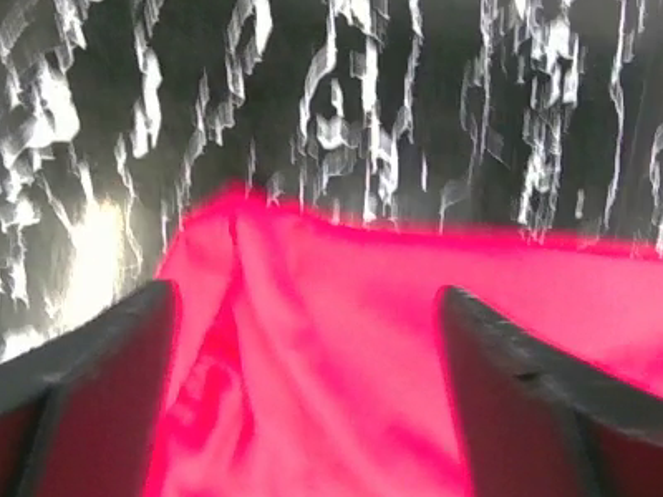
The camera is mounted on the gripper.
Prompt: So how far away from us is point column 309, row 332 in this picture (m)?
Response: around 0.375 m

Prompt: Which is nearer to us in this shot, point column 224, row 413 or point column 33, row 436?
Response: point column 33, row 436

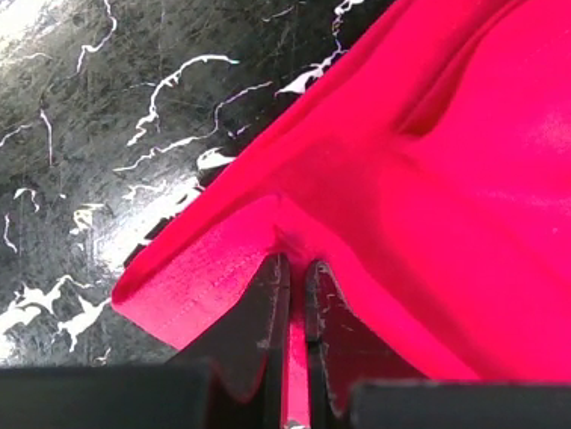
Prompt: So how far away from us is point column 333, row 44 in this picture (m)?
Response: around 0.164 m

